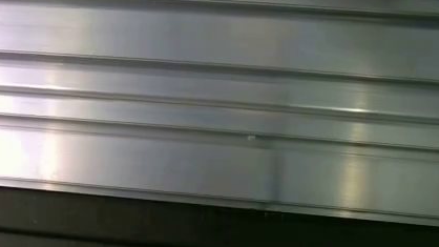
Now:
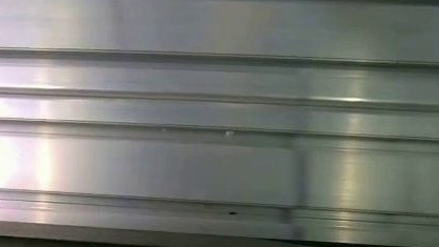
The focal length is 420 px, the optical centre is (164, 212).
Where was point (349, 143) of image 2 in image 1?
[358, 149]
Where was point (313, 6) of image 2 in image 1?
[329, 26]
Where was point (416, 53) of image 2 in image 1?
[421, 70]
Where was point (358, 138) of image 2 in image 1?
[367, 145]
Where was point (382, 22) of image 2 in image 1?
[391, 42]
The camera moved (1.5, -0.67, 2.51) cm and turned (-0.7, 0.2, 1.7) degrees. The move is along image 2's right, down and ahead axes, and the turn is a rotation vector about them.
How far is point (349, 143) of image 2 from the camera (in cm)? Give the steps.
Same point in image 1: (358, 149)
Lens distortion: small
Without the rotation = (358, 149) rotated by (0.7, -0.2, -1.7) degrees = (355, 138)
Parallax in x = 355 - 349 = 6 px, too small to triangulate
Estimated depth ~ 22.9 cm
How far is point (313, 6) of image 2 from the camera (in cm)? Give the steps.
Same point in image 1: (329, 26)
Lens distortion: small
Without the rotation = (329, 26) rotated by (0.7, -0.2, -1.7) degrees = (323, 15)
Parallax in x = 323 - 313 = 10 px
Pixels from centre = 323 - 164 = 159 px
Depth = (focal length * move right - pixels from centre * move ahead) / parallax = (420 * 1.5 - 159 * 2.51) / 10 = (630 - 399.09) / 10 = 230.91 / 10 = 23.1 cm
